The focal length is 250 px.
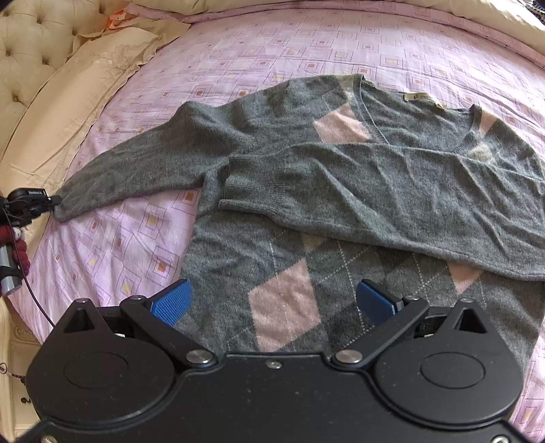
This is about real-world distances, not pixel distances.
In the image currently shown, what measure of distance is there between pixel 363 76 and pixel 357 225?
0.222 m

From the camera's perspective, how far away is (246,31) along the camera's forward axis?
0.428 meters

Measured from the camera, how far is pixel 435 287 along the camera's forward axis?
184mm

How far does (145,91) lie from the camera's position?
413 millimetres

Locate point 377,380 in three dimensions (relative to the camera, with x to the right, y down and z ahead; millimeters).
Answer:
(23, 36, 47)

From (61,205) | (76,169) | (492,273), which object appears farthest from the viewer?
(76,169)

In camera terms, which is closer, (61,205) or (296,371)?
(296,371)

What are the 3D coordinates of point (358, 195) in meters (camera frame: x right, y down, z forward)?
(0.077, -0.027, 0.228)

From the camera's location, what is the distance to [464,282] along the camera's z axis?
177mm

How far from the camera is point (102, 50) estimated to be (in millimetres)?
432

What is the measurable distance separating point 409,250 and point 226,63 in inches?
16.19

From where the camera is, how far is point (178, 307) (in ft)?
0.368

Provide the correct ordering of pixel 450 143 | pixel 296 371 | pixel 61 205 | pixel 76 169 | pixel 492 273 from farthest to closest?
pixel 76 169 → pixel 61 205 → pixel 450 143 → pixel 492 273 → pixel 296 371

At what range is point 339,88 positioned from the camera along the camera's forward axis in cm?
28.9

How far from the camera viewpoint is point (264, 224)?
24.1 cm

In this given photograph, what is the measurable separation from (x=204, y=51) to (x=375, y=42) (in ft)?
1.104

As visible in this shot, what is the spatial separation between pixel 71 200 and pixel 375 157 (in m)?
0.472

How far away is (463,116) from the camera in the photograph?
0.241 meters

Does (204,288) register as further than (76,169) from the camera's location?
No

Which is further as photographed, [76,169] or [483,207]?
[76,169]

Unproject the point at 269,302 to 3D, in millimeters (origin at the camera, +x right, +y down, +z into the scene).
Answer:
(-6, 67, 212)

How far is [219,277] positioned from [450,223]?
0.736 feet

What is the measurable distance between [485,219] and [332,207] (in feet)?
0.526
